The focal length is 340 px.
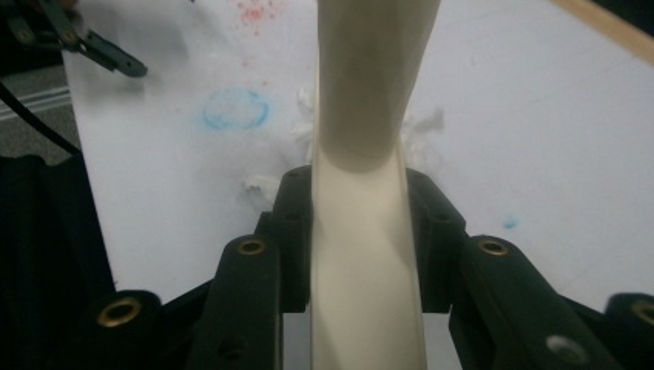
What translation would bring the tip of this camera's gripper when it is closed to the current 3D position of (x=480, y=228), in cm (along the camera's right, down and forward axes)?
(9.0, 2.2, 10.3)

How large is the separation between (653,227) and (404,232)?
0.811ft

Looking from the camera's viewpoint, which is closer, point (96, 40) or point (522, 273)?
point (522, 273)

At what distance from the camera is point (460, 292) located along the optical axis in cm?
7.5

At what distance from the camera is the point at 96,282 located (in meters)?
0.236

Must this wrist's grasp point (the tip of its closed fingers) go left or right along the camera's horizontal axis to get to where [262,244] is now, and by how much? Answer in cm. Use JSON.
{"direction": "left", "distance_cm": 2.3}

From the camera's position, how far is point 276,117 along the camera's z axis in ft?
0.829

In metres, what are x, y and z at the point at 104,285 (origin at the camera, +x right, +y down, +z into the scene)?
(-0.157, 0.072, 0.236)

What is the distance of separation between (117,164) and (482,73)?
0.304m

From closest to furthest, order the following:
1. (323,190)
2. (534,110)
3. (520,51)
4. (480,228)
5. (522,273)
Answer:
(522,273)
(323,190)
(480,228)
(534,110)
(520,51)

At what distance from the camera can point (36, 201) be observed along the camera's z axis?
0.254 m

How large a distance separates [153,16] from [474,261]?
35.4cm

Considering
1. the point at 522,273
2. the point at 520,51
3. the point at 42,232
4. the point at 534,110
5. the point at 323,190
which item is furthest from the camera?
the point at 520,51

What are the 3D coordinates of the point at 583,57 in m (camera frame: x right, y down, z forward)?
(0.257, -0.127, 0.332)

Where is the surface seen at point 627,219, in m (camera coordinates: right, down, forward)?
(0.207, 0.024, 0.229)

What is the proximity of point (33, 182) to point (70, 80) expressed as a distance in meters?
0.088

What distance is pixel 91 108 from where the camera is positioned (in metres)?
0.245

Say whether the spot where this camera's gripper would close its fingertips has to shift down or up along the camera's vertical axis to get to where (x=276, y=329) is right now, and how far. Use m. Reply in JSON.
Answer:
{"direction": "down", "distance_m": 0.016}

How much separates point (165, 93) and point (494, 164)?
0.254 m

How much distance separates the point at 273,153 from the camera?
23.4cm

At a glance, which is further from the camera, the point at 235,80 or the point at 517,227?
the point at 235,80

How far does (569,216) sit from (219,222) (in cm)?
23.1

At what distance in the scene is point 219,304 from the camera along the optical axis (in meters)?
0.057

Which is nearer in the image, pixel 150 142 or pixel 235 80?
pixel 150 142

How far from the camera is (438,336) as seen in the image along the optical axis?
177mm

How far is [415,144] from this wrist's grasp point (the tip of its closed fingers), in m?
0.152

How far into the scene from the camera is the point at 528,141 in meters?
0.262
